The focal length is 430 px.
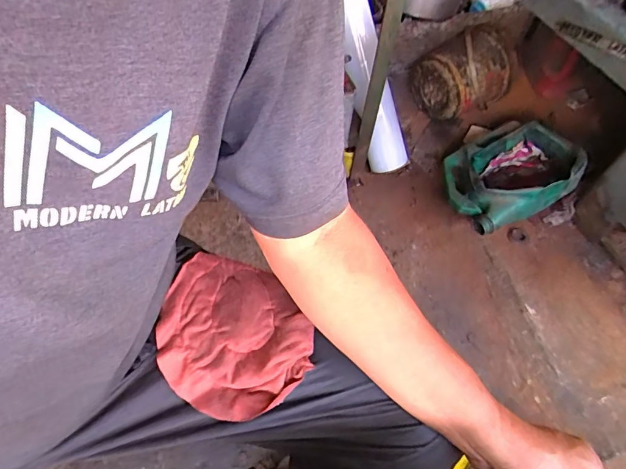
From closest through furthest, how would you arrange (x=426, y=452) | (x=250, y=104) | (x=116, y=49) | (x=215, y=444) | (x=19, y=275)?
(x=116, y=49)
(x=19, y=275)
(x=250, y=104)
(x=426, y=452)
(x=215, y=444)

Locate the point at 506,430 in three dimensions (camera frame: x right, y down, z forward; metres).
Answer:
(0.143, 0.145, 0.314)

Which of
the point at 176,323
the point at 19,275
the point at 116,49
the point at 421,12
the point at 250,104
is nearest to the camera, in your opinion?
the point at 116,49

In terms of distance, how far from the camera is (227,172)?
310mm

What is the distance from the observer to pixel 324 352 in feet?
1.30

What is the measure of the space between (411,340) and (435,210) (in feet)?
2.54

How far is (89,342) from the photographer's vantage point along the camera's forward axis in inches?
10.86

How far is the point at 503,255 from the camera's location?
97.9 centimetres

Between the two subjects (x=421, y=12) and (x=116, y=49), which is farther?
(x=421, y=12)

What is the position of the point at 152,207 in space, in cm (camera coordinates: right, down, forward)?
(-10.2, -1.7, 26.9)

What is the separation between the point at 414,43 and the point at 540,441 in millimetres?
1105

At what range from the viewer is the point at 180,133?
24.4cm

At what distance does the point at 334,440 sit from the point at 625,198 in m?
0.84

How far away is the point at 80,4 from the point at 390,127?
927mm

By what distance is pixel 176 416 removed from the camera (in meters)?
0.38

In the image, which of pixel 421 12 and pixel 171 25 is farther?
pixel 421 12

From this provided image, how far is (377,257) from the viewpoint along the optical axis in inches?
14.08

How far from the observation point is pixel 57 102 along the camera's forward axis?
0.18 m

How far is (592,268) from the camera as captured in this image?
954 millimetres

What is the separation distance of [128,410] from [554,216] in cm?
98.7

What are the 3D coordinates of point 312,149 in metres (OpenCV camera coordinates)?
(0.000, -0.061, 0.304)

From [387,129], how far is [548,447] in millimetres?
839

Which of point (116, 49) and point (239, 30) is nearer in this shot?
point (116, 49)
